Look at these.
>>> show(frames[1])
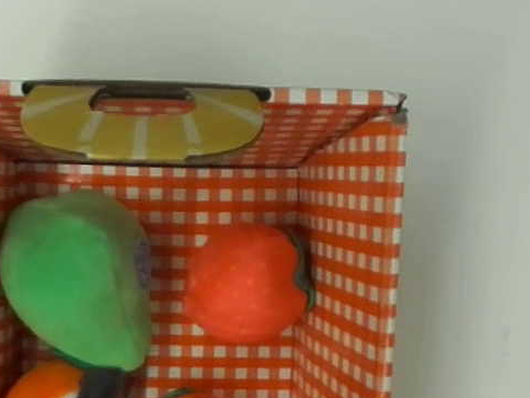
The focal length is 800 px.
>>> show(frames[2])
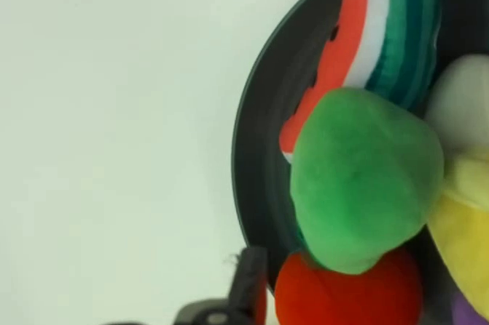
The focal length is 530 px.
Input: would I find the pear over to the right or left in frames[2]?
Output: Right
